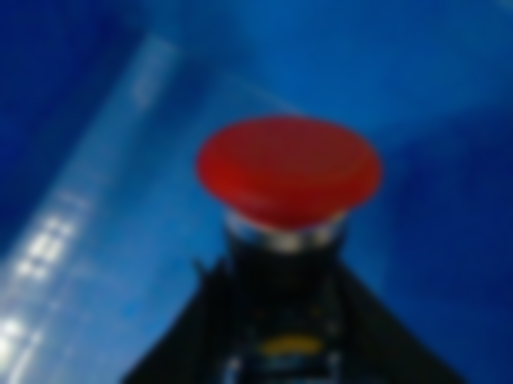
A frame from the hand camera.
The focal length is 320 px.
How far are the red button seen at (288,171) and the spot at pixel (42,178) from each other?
22.6 centimeters.
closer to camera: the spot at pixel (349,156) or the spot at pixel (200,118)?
The spot at pixel (349,156).
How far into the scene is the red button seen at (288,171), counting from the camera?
6.4 centimeters.
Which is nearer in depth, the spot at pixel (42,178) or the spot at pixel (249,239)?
The spot at pixel (249,239).
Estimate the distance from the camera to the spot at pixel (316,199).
6.1 centimeters.
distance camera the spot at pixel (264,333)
7.1 centimeters.
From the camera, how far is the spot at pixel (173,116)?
26.8 centimeters.
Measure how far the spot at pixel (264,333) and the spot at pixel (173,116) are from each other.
23.1 centimeters.
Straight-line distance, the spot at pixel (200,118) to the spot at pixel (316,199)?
23.2 centimeters.
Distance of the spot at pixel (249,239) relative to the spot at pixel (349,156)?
2.8 centimeters.
